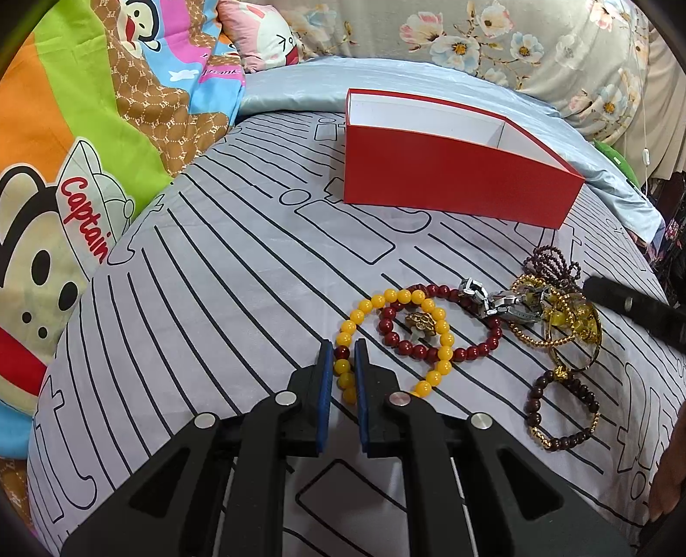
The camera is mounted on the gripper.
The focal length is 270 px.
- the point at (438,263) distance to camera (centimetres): 16.9
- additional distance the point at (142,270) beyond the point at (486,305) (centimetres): 2.2
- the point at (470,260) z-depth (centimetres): 17.2
